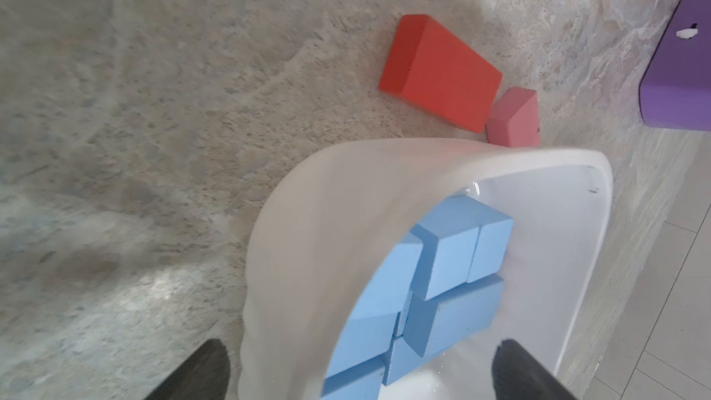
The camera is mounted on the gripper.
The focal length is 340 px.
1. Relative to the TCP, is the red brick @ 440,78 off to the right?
yes
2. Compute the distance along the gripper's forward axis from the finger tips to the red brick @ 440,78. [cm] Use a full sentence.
For the fingertips to be even with the red brick @ 440,78, the arm must advance 7 cm.
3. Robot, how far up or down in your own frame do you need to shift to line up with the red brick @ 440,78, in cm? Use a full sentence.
In the eye-in-hand camera, the up/down gap between the gripper's aim and the red brick @ 440,78 is 6 cm up.
